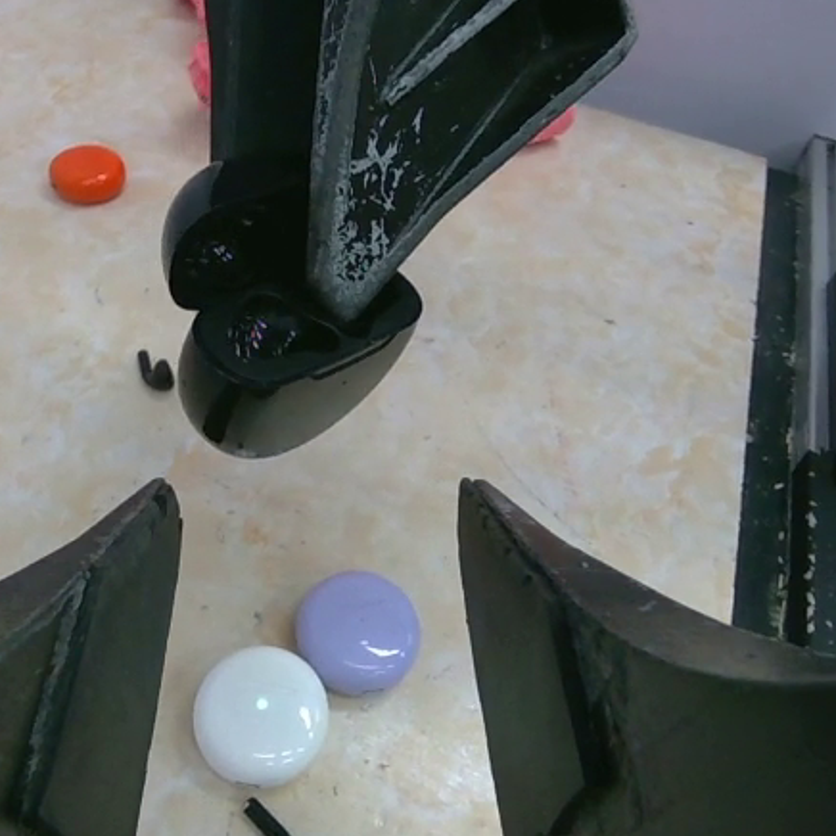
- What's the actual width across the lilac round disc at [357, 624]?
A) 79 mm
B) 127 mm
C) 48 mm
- C
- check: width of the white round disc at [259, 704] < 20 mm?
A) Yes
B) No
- B
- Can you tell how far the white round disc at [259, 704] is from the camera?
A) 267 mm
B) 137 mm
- A
